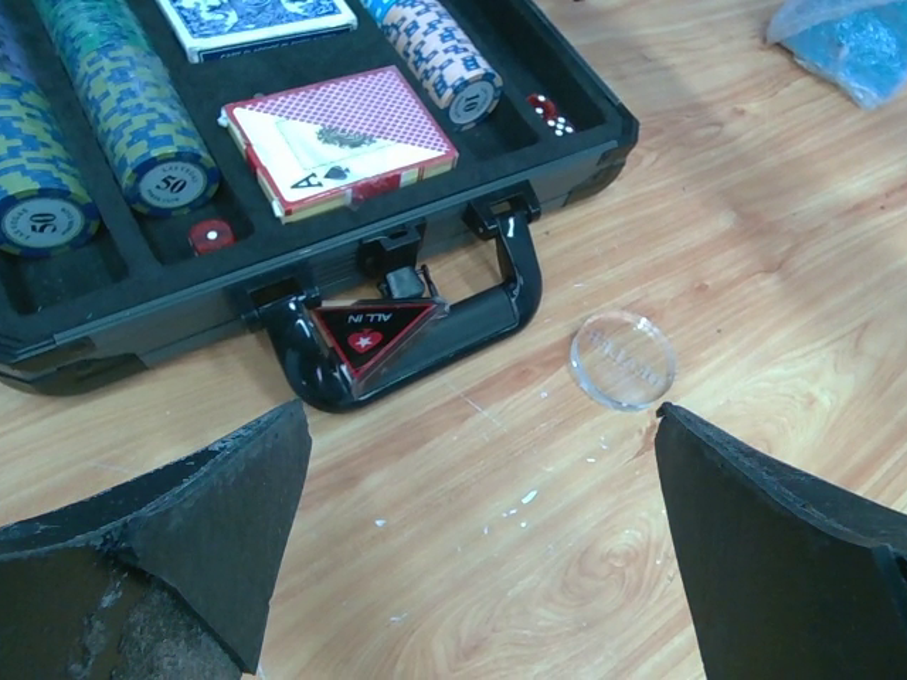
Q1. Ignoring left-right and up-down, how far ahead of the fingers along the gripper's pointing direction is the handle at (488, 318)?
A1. 0.121 metres forward.

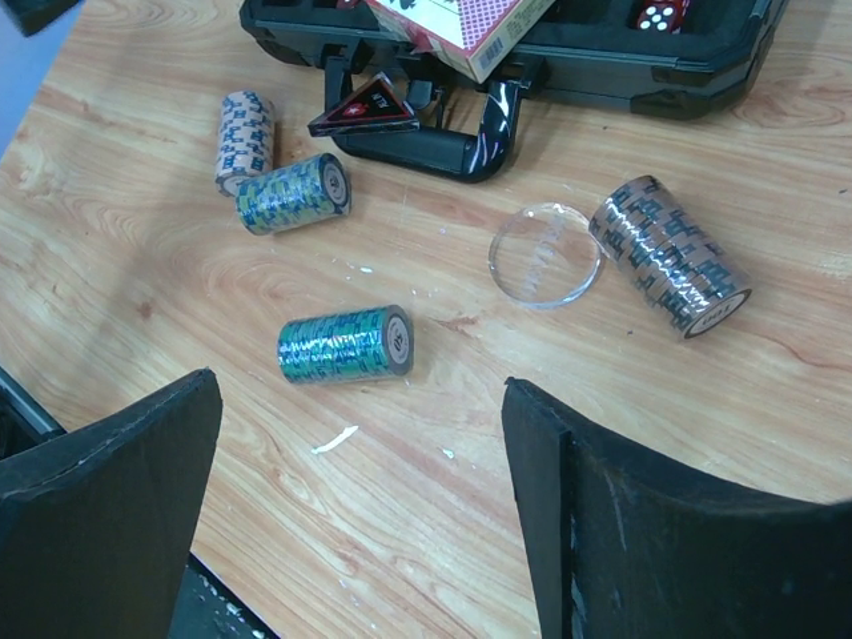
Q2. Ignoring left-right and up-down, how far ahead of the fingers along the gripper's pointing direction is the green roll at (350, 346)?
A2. 0.100 metres forward.

